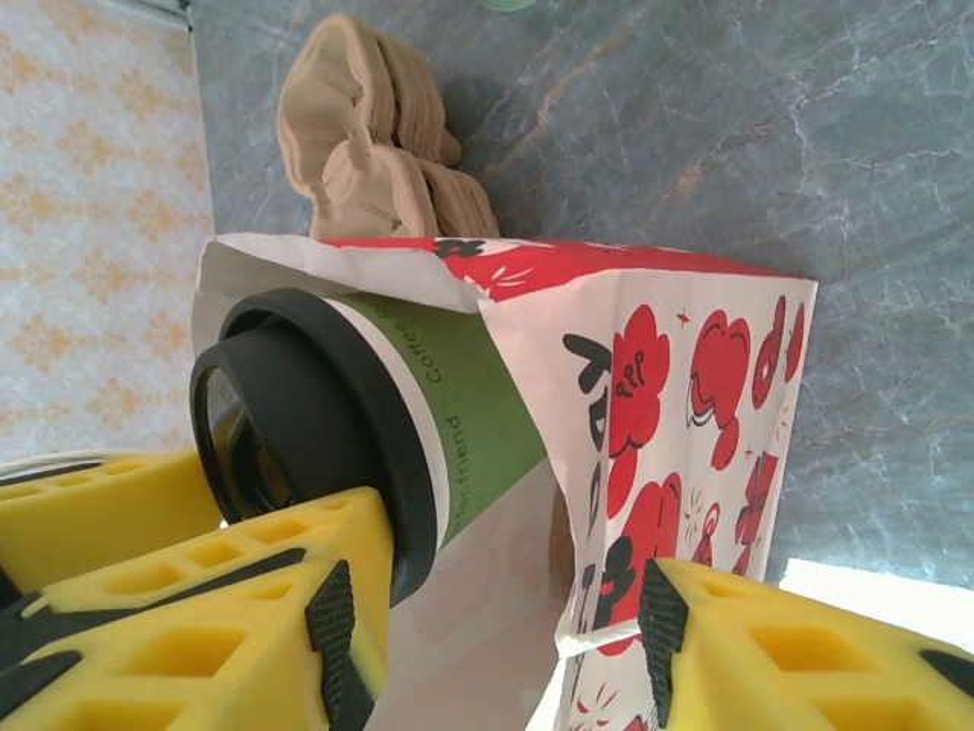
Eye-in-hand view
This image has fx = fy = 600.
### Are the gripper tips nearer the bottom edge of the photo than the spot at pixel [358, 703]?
No.

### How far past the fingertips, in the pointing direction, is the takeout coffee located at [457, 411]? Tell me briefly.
The takeout coffee located at [457, 411]: 0.054m.

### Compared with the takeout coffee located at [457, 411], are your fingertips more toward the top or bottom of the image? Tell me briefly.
The fingertips are closer to the bottom edge than the takeout coffee located at [457, 411].

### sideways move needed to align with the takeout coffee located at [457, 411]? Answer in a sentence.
I'd say 0.009m left.

